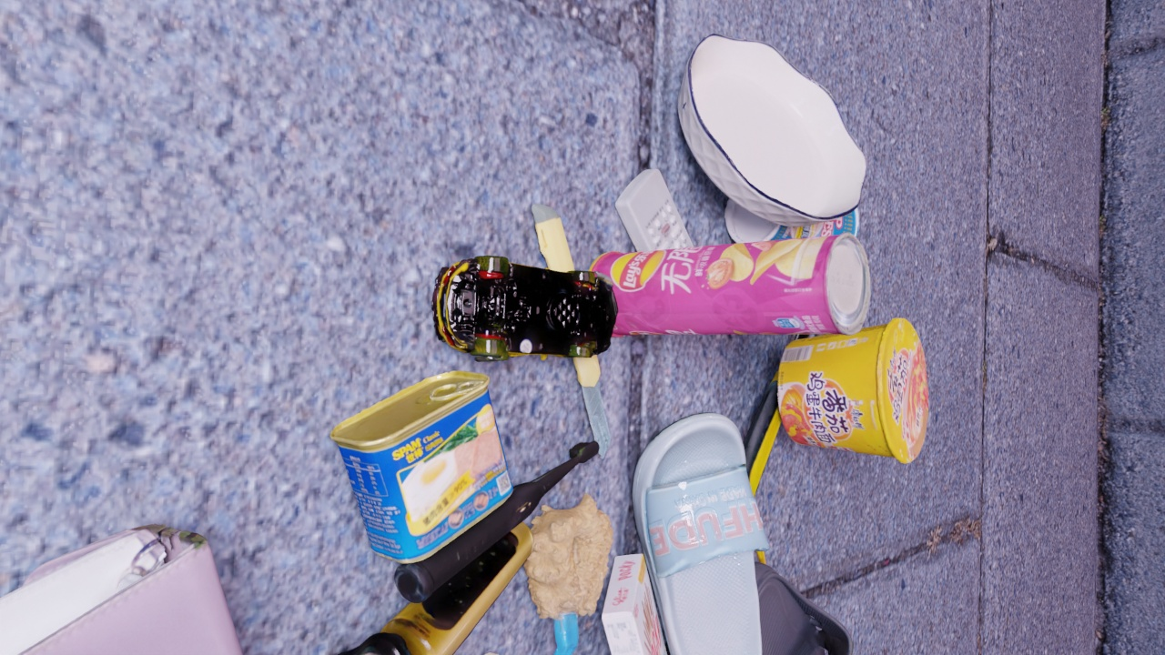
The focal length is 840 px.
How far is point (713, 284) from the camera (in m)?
0.59
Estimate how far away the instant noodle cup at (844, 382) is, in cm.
82.1
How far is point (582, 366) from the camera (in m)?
0.64
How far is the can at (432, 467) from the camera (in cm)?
52.3
